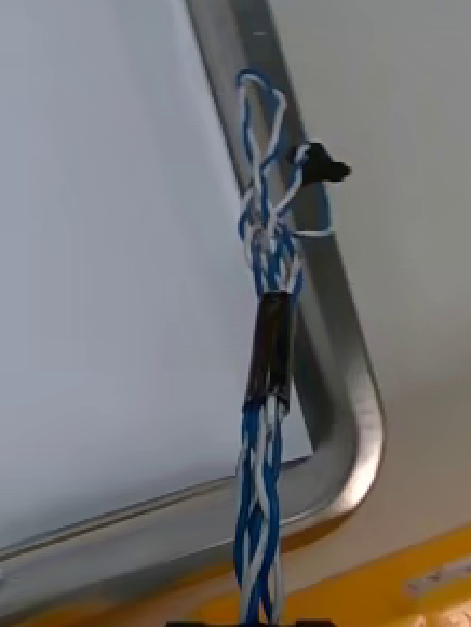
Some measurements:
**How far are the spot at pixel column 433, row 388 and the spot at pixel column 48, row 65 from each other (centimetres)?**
about 18.3cm

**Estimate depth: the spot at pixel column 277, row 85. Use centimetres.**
about 26.7cm

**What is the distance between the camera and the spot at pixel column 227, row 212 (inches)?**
about 11.9in

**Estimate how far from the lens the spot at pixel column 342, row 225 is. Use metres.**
about 0.310m

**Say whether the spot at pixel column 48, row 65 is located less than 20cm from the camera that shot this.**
no

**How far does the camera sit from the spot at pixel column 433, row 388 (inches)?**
about 12.8in

